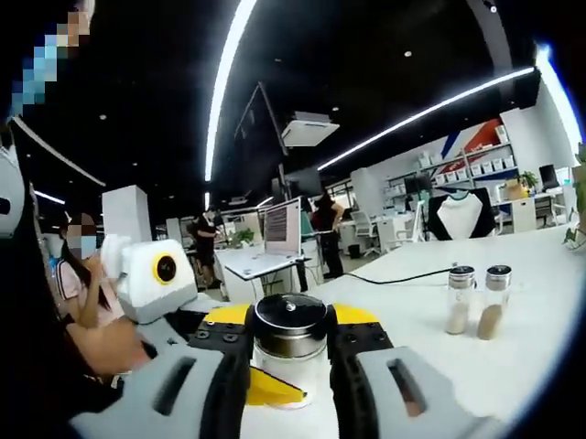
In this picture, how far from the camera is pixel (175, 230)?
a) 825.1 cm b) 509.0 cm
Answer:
b) 509.0 cm
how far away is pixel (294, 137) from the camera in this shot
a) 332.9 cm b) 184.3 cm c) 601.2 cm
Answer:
a) 332.9 cm
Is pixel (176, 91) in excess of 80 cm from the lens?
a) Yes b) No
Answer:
a) Yes
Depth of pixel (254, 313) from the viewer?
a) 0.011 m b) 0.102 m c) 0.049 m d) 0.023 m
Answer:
b) 0.102 m
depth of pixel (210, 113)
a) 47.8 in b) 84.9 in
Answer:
b) 84.9 in
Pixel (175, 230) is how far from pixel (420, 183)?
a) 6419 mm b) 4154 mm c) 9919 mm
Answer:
a) 6419 mm
